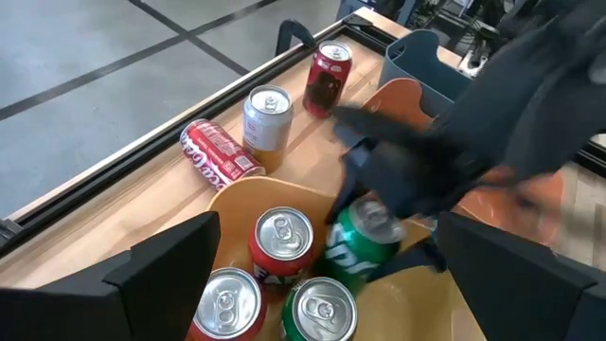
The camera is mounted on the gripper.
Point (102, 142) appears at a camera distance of 1.457 meters.
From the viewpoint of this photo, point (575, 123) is 0.151 meters away.
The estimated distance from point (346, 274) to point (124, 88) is 1.829 meters.
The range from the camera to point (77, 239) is 0.365 meters.
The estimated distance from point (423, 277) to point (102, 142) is 1.578 meters.
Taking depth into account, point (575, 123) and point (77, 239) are 0.473 meters apart.
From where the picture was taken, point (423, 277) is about 0.375 meters away.
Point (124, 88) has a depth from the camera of 1.686 meters.
